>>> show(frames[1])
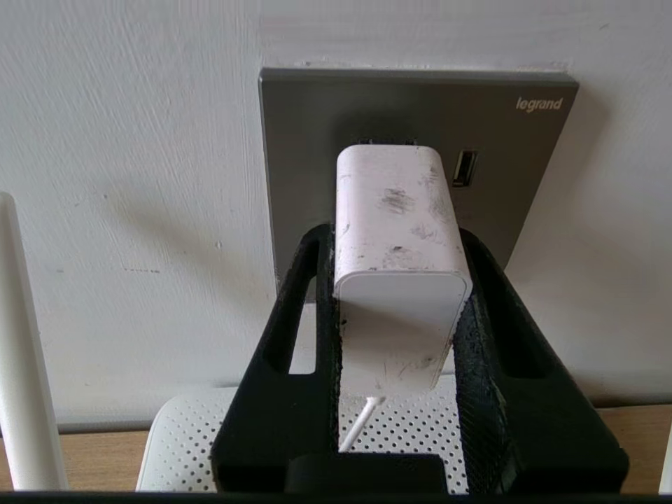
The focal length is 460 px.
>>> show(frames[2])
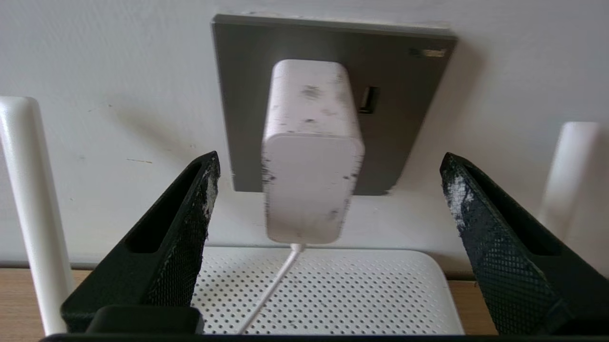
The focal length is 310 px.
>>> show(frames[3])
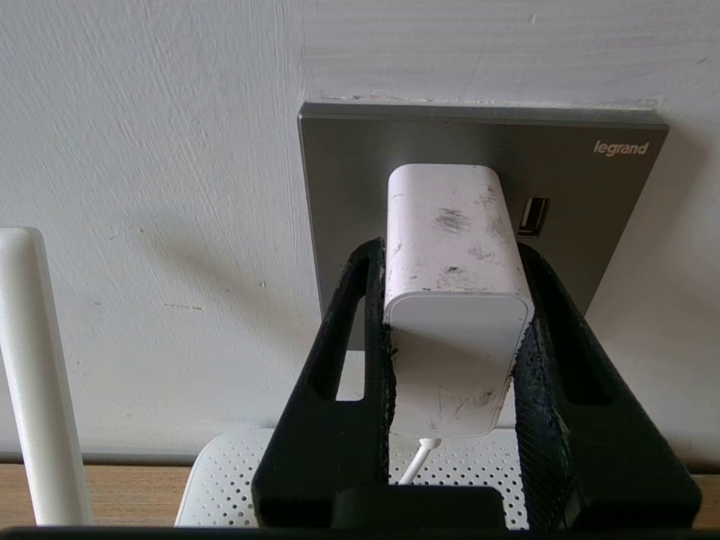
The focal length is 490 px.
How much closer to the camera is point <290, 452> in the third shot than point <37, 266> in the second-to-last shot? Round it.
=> 0.06 meters
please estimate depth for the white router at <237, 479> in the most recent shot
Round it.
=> 0.21 meters
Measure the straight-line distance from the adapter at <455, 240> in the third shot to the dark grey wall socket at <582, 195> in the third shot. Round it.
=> 0.05 meters
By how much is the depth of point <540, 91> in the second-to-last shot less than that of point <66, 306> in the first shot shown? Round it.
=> 0.05 meters
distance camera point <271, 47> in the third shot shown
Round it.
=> 0.11 meters
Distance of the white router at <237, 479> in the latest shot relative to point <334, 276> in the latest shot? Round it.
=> 0.11 meters
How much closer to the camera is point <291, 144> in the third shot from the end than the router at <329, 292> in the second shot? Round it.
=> 0.07 meters
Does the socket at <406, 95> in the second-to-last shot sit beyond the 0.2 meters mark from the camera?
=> Nope
